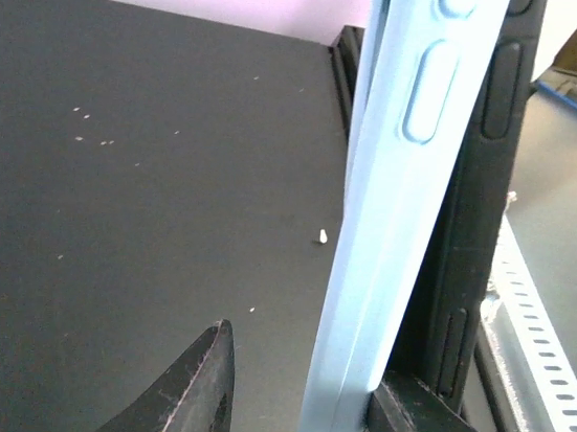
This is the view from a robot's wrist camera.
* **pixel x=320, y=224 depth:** 14.6 inches.
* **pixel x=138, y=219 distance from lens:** 12.8 inches.
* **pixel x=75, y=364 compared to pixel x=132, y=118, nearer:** Pixel x=75, y=364.
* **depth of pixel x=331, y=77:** 20.8 inches.
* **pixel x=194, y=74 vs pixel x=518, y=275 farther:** Pixel x=194, y=74.
